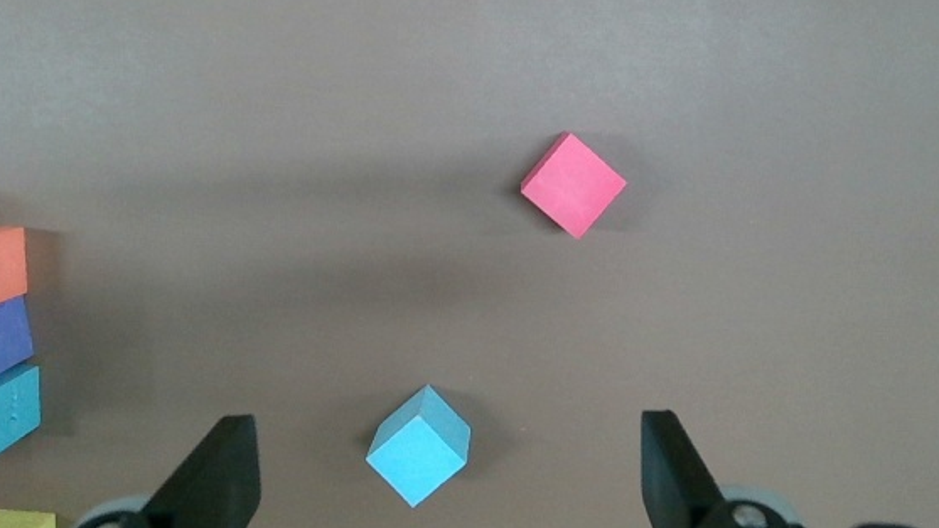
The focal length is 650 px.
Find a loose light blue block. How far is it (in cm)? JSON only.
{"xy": [418, 444], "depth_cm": 53.6}
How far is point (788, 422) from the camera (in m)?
0.58
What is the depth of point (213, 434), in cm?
13.6
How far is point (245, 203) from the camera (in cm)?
57.4
